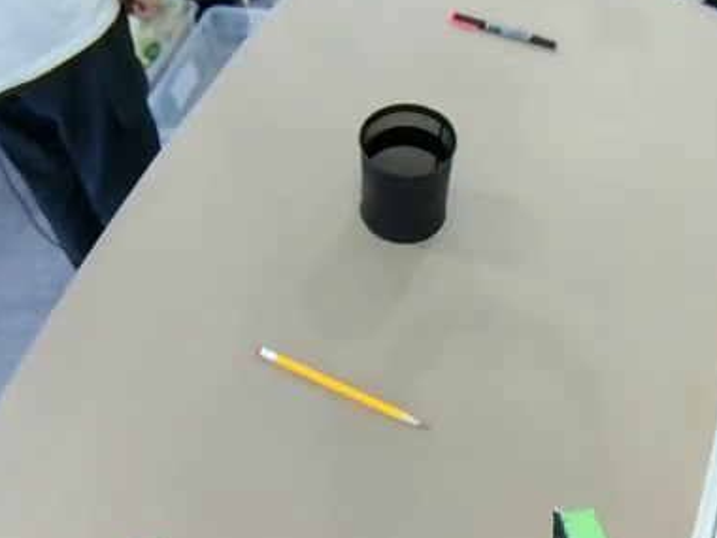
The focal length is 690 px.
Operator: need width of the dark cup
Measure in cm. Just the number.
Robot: 7.1
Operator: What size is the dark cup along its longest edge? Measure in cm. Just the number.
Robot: 12.5
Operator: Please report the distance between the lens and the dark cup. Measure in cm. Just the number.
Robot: 59.8
